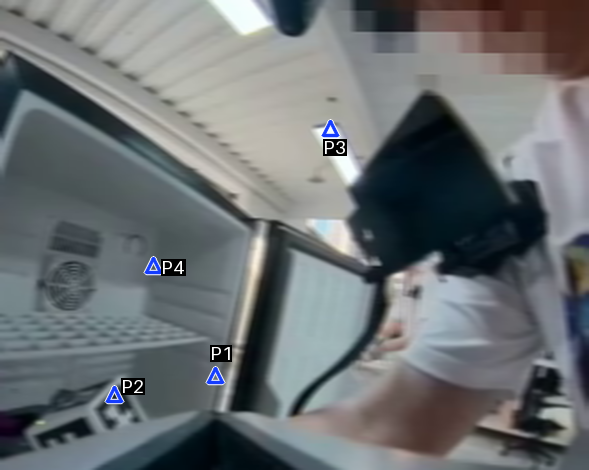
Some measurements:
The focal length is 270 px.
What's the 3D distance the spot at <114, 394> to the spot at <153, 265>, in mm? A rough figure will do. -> approx. 306 mm
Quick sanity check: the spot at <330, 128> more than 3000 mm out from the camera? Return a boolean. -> false
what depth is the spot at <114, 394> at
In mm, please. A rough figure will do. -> approx. 160 mm
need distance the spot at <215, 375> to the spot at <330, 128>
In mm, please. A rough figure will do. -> approx. 2012 mm
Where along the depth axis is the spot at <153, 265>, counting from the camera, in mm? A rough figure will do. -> approx. 434 mm
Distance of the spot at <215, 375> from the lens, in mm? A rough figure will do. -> approx. 363 mm
